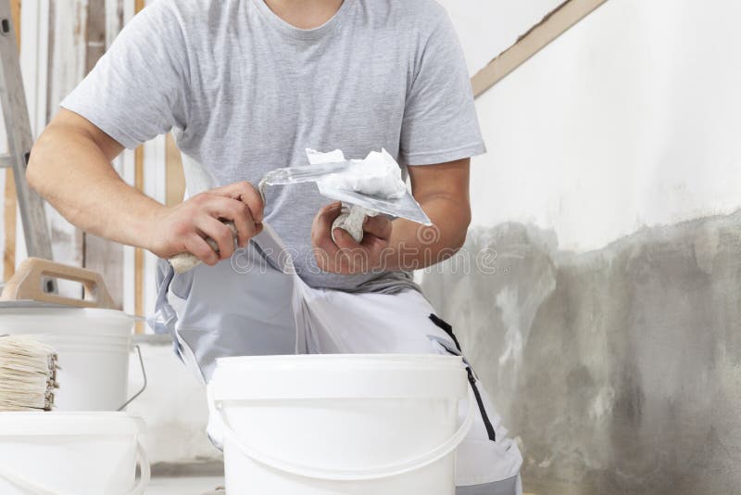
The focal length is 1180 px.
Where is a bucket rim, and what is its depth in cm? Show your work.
Location: (342, 360)
Edges: (216, 361), (462, 361)
Span in the image = 462 - 216 = 246 px
True span: about 28.0 cm
Depth = focal length * true span / span in the image = 1180 * 28.0 / 246 = 134.3 cm
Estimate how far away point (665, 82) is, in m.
1.752
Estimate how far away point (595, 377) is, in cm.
189.0
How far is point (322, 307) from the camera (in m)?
1.747
